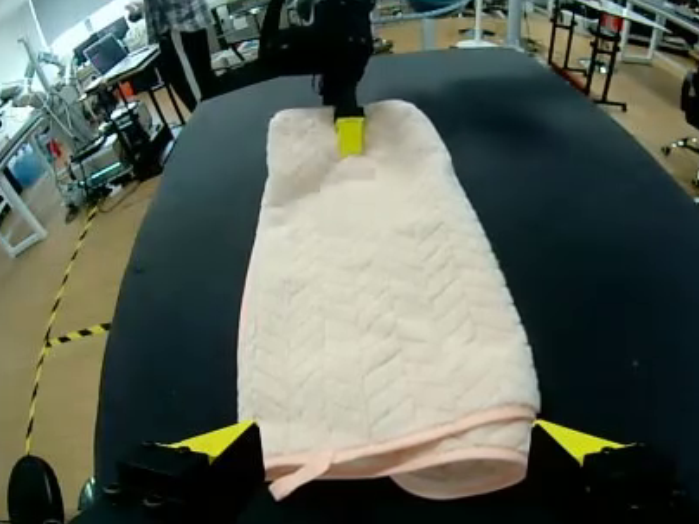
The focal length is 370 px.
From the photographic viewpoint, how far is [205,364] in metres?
0.272

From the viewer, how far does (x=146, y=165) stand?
1.985m

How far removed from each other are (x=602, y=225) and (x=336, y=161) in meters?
0.270

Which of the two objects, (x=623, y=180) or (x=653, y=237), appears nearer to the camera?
(x=653, y=237)

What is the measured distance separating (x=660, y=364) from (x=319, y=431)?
0.840ft

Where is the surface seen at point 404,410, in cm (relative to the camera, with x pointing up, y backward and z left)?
(-8.2, -19.0, -2.9)

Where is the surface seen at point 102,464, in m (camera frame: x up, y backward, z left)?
(-0.162, -0.222, 0.215)

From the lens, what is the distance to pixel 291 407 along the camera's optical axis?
8.13 inches

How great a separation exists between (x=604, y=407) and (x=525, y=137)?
332 millimetres

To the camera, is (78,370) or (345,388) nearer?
(345,388)

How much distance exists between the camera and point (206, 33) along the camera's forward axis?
1595 millimetres

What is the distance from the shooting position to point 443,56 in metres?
0.610

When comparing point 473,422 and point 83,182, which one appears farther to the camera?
point 83,182

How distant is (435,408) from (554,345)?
113 mm

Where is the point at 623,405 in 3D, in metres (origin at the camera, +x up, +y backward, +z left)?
(-0.099, -0.189, -0.190)

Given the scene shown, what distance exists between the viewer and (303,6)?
13.05 inches

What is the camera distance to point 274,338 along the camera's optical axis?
0.242 metres

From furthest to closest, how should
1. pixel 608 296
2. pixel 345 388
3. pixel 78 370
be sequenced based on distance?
pixel 78 370 → pixel 608 296 → pixel 345 388

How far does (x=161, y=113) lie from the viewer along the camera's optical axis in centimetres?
221.5

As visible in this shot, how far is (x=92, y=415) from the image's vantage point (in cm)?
104.9

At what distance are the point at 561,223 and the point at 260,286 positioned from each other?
0.272 metres

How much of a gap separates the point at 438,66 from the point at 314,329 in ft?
1.786

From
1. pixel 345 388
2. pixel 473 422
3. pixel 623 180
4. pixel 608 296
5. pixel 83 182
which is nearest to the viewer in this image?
pixel 473 422
